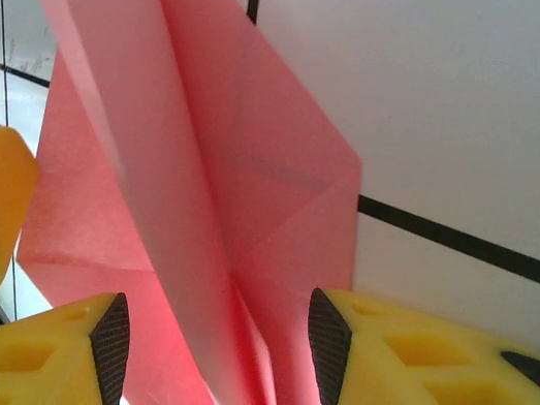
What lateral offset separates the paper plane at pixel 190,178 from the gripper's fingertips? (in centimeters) That's 0.8 cm left.
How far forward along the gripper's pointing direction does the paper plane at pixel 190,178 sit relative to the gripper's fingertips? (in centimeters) I'd say 3.5 cm.
